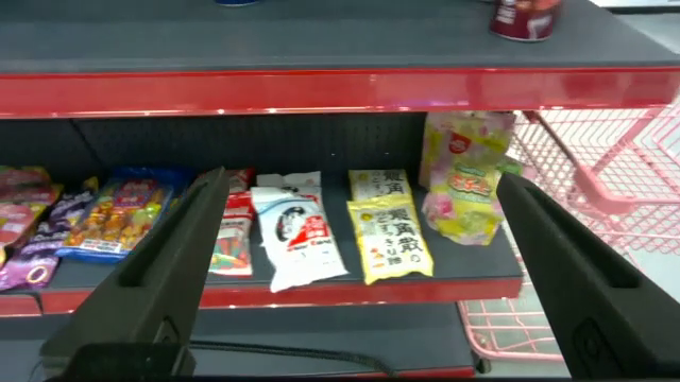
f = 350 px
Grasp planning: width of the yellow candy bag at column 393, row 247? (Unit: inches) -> ~4.7 inches
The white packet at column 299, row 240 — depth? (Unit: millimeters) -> ~612 millimeters
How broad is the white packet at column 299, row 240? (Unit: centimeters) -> ~12.1 centimeters
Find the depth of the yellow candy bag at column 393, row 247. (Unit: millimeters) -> ~623 millimeters
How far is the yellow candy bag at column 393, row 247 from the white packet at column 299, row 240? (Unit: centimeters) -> ~16.8 centimeters
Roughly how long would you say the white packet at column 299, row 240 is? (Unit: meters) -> ~0.175 meters
